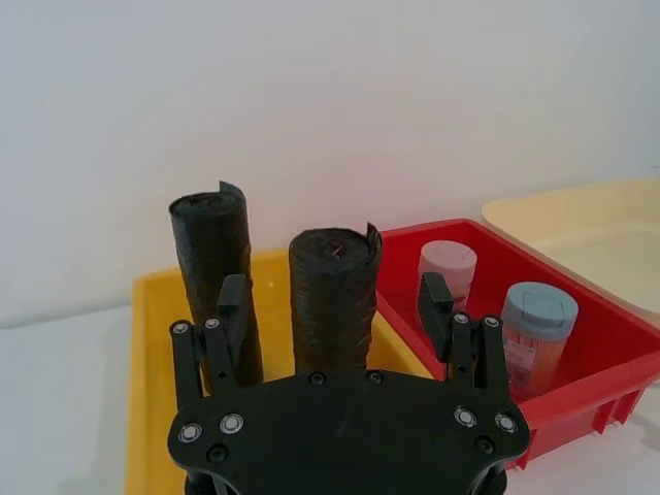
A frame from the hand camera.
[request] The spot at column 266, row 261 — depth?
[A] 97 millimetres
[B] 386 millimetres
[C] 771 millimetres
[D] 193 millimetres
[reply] [B] 386 millimetres
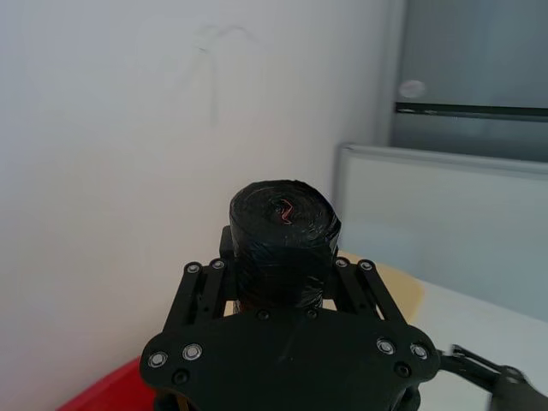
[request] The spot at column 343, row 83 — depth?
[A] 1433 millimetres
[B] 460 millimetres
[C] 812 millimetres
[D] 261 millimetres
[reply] [C] 812 millimetres
